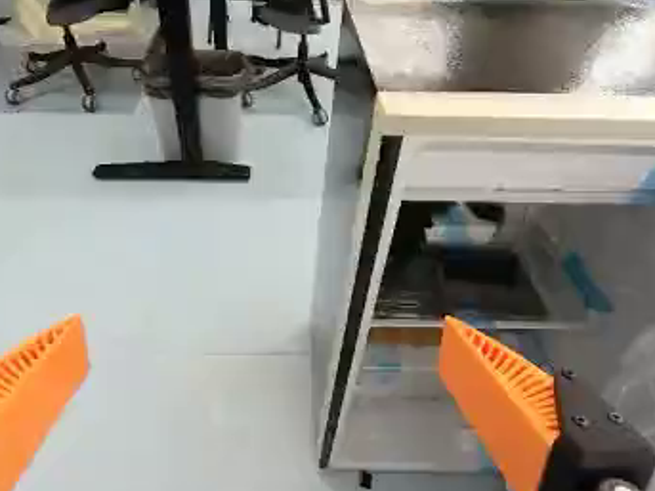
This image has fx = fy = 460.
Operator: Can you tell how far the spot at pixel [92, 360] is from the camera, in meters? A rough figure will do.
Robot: 1.06 metres or so.
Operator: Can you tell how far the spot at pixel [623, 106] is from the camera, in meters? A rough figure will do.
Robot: 0.46 metres or so.
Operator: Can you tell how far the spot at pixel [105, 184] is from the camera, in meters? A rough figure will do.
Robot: 1.55 metres or so.
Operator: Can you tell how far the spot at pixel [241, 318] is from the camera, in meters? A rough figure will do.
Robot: 1.20 metres or so.
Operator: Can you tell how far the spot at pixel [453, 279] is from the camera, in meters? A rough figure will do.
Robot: 0.89 metres or so.
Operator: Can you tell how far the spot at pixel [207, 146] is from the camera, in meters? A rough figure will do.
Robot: 1.56 metres or so.
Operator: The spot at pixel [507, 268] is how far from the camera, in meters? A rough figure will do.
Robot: It's about 0.94 metres away.
